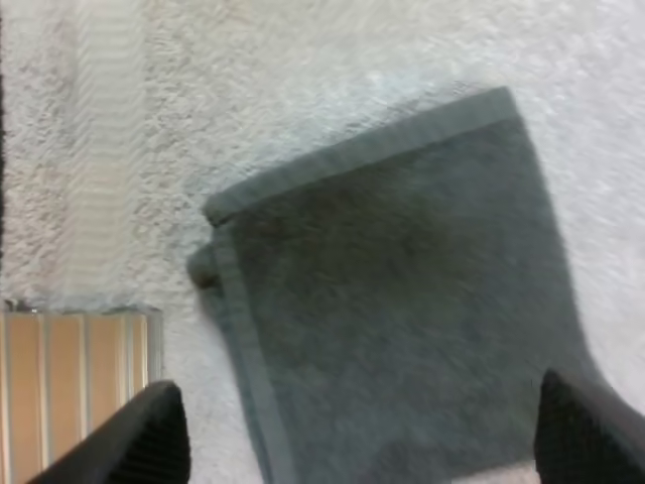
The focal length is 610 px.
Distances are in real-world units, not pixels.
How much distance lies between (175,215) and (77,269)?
5.4 cm

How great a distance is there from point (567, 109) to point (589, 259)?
0.203 feet

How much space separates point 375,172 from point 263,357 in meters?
0.088

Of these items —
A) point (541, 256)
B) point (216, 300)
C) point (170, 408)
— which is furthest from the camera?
point (216, 300)

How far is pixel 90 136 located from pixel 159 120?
3.3 centimetres

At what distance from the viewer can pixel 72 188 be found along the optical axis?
0.282 meters

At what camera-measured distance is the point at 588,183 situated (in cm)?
25.2

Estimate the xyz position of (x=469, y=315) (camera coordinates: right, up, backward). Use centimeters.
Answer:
(5.2, -2.4, -23.9)

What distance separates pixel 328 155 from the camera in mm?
247

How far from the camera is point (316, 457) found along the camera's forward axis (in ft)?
0.820

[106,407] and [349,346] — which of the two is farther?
[106,407]

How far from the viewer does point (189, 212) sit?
0.275 m

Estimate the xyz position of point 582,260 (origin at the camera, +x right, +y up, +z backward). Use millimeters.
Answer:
(101, -3, -254)

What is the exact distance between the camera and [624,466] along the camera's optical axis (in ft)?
0.258

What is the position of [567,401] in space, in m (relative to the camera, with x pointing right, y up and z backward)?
(0.033, -0.021, -0.089)

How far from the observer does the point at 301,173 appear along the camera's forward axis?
0.249 metres

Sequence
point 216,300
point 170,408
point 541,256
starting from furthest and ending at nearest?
point 216,300, point 541,256, point 170,408

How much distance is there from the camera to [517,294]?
0.770ft

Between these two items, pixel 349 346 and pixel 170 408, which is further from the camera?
pixel 349 346

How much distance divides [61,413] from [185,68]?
0.540 feet

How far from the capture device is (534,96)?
0.252m

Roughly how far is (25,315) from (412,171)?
185 mm
